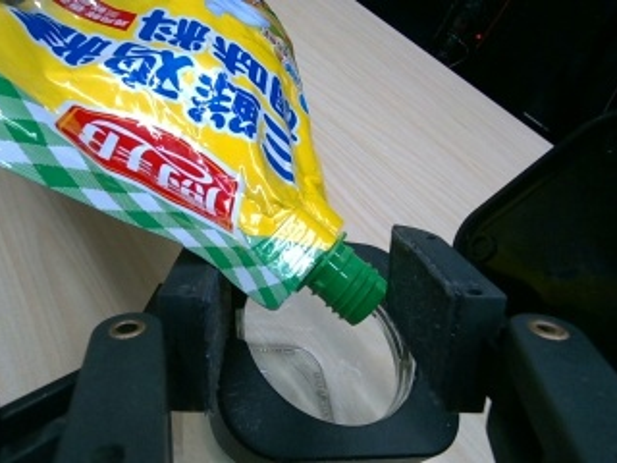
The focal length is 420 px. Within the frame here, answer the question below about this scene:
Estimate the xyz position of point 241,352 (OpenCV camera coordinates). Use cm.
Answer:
(-1.8, 3.1, 10.8)

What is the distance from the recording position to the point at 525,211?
143mm

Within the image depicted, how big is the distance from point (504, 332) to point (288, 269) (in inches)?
1.58

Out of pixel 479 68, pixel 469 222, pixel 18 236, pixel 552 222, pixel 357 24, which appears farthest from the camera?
pixel 479 68

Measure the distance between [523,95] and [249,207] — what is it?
1828 mm

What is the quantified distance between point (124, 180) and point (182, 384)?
1.51 inches

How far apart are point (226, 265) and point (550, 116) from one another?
1.995m

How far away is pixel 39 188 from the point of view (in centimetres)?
21.9

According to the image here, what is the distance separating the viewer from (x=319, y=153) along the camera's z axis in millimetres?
335

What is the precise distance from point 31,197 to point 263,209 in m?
0.191

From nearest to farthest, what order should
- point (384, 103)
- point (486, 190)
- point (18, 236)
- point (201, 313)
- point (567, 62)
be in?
point (201, 313), point (18, 236), point (486, 190), point (384, 103), point (567, 62)

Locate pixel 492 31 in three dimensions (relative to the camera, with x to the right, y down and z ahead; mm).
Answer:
(755, -826, 1792)

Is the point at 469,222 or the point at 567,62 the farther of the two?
the point at 567,62

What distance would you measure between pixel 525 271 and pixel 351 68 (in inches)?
14.93

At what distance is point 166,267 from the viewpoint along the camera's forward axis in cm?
21.7

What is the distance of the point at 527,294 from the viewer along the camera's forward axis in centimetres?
13.7

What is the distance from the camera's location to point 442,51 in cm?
182.5

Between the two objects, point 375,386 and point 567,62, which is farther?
point 567,62

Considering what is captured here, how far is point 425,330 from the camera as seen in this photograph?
0.280 feet

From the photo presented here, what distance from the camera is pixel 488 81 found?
5.827 ft

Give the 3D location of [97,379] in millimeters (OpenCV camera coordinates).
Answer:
(-28, 20, 54)

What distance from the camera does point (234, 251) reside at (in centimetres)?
8.1

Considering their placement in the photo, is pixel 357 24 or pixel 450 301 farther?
pixel 357 24
